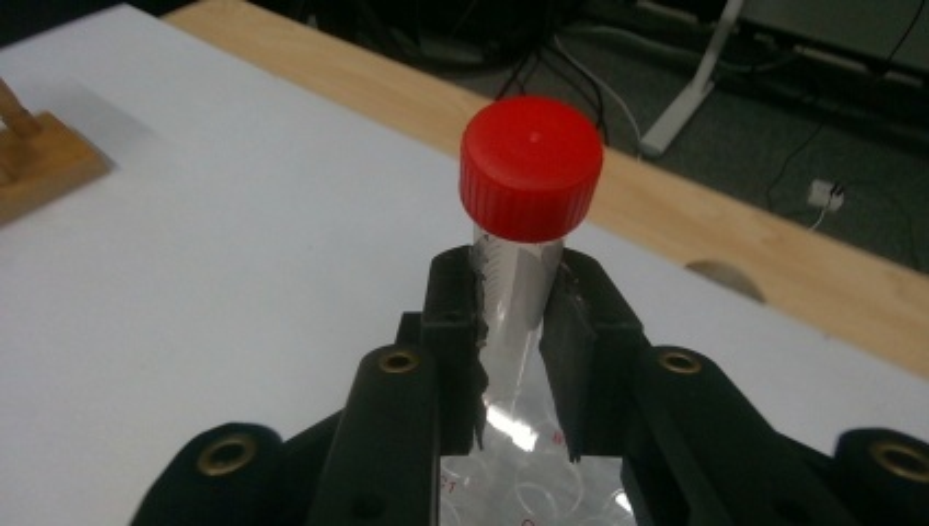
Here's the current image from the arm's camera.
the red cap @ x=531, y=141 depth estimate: 6 cm
